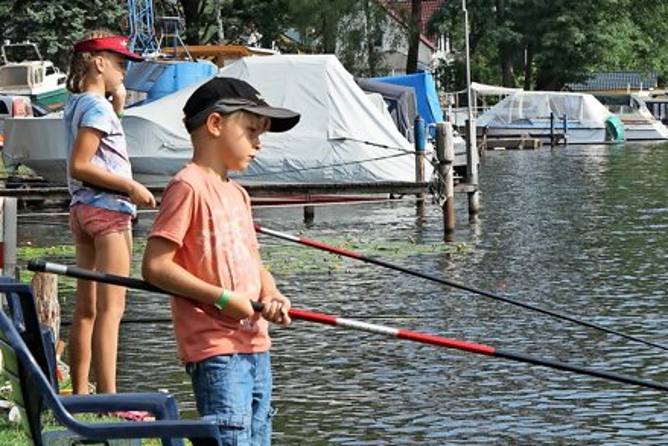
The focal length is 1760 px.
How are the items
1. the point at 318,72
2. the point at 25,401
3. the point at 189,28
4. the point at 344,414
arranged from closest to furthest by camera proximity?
1. the point at 25,401
2. the point at 344,414
3. the point at 318,72
4. the point at 189,28

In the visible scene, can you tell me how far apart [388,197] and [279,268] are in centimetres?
843

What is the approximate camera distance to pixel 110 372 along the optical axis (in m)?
9.02

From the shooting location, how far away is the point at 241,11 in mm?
67208

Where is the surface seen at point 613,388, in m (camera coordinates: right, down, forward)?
(2.14, 1.27, 13.41)

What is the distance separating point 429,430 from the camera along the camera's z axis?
38.2ft

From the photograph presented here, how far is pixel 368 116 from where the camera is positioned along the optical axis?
3271 centimetres

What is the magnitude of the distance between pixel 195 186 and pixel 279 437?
5.54 meters

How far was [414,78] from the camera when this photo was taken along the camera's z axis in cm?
3920

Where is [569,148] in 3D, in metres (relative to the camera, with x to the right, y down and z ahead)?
(9.32, -2.95, 69.38)

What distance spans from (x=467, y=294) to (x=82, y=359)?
10355mm

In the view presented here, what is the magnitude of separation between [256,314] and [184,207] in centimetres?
44

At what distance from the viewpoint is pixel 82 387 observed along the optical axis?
31.4 ft

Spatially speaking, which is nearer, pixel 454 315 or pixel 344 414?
pixel 344 414

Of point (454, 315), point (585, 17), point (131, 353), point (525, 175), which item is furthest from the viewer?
point (585, 17)

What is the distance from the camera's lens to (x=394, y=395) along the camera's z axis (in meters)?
13.0

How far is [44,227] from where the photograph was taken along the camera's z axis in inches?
1145

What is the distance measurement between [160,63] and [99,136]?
2763cm

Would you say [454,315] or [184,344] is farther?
[454,315]

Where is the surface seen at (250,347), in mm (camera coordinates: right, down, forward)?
(-289, 432, 6120)

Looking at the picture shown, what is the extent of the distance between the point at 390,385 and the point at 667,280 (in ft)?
28.6

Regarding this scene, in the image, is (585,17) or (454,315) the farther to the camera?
(585,17)

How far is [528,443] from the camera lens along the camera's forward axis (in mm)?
11220
